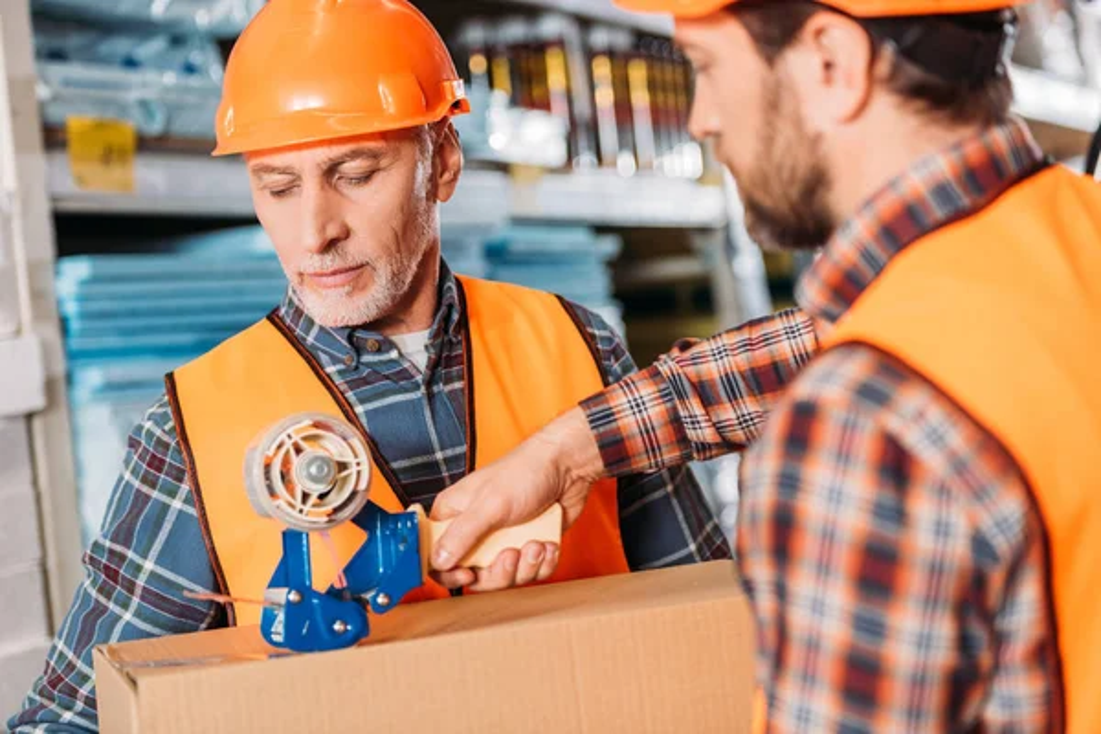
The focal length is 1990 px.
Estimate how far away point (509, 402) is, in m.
1.982
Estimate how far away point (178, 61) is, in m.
2.459
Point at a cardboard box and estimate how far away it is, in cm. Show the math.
Pixel: (465, 667)
Opposite edges: (101, 694), (751, 645)
Size in the image = sqrt((751 - 101)^2 + (694 - 645)^2) = 652 px
True size: about 51.2 cm
Distance = focal length * true size / size in the image = 1990 * 51.2 / 652 = 156.3 cm
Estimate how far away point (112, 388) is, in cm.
227.4
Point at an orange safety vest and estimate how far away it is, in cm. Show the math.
Pixel: (292, 380)
Opposite edges: (189, 465), (600, 388)
Size in the image = sqrt((600 - 189)^2 + (465 - 388)^2) = 418 px
True size: about 40.3 cm
Distance = focal length * true size / size in the image = 1990 * 40.3 / 418 = 191.9 cm
